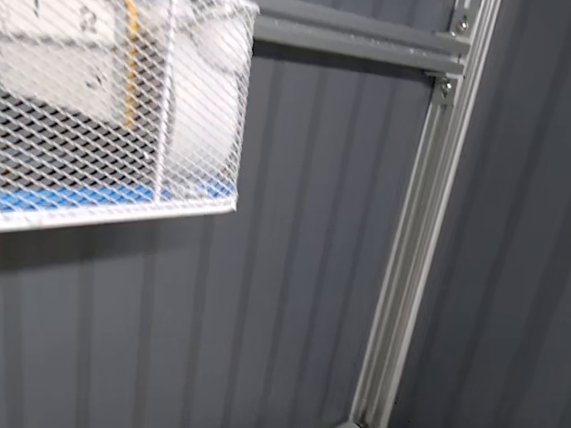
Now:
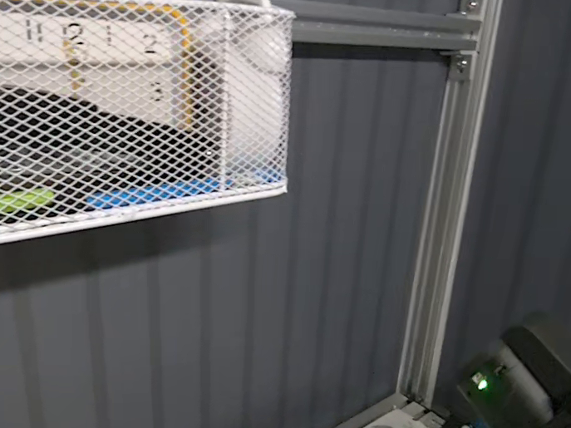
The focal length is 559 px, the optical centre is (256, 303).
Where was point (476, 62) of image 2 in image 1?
[461, 87]
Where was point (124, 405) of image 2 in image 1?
[42, 420]
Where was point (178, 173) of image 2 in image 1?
[101, 177]
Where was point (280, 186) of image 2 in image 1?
[228, 202]
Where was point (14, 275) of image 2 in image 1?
out of view
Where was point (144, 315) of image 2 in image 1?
[72, 323]
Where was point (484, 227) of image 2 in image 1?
[454, 260]
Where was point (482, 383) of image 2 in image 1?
moved
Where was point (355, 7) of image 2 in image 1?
[337, 11]
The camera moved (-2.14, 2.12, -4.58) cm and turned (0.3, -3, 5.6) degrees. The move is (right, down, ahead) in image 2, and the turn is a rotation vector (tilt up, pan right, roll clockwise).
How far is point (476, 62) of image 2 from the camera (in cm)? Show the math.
Same point in image 1: (461, 87)
Lens distortion: small, but non-square pixels can throw off triangulation
Estimated depth ≈ 66.2 cm
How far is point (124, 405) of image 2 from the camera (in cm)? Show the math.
Same point in image 1: (42, 420)
Lens distortion: small, but non-square pixels can throw off triangulation
Estimated depth ≈ 51.8 cm
